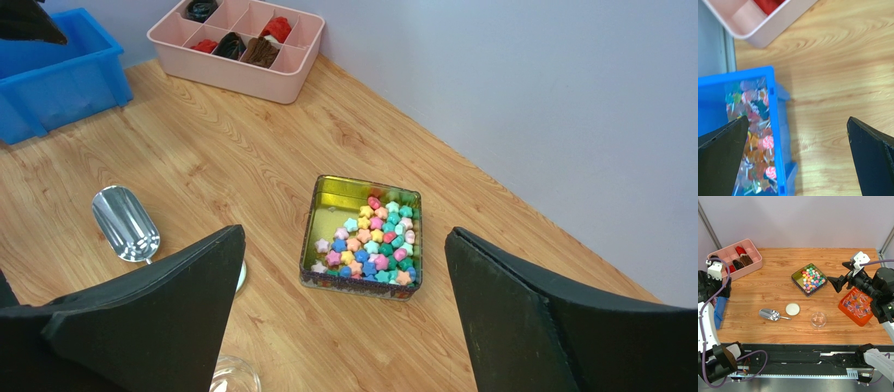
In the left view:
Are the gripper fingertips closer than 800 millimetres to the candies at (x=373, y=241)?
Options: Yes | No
Yes
